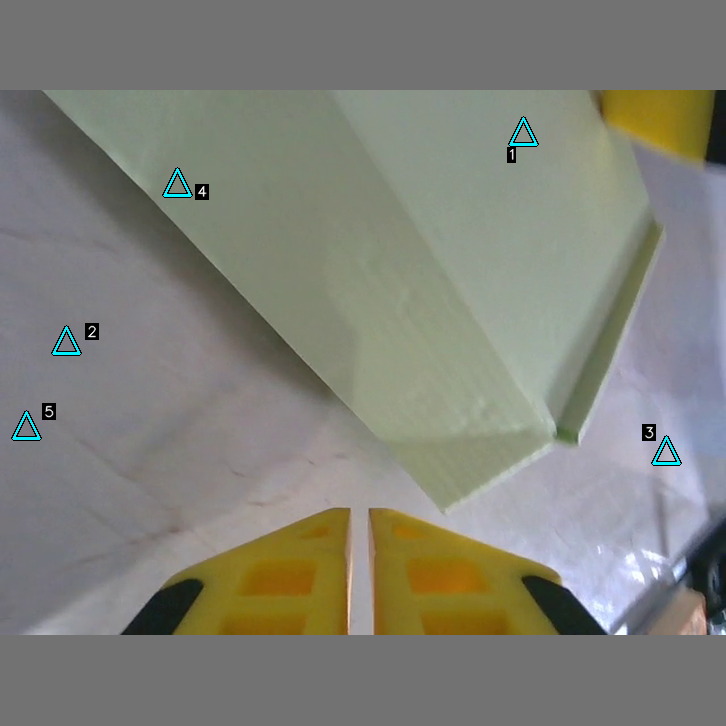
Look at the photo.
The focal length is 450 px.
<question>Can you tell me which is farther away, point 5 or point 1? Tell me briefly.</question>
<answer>I think point 1.</answer>
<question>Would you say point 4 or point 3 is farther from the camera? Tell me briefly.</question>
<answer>It would be point 3.</answer>
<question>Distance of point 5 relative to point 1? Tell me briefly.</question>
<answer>Straight line: 13.5 cm.</answer>
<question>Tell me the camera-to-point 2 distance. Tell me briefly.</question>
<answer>I'd estimate 9.3 cm.</answer>
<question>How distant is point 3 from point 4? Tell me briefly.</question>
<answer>approx 32.7 cm</answer>
